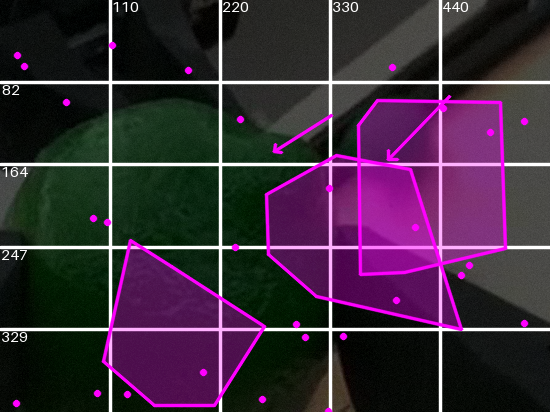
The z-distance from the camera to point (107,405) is 9.7 centimetres.
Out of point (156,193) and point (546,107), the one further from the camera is point (546,107).
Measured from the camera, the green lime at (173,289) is 9.5 centimetres away.
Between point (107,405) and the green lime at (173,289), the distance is 1.7 centimetres.
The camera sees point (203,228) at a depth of 9.7 centimetres.
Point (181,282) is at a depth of 9.5 centimetres.
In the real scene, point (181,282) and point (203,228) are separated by 0.7 centimetres, point to point.
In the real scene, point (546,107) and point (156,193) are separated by 64.5 centimetres, point to point.
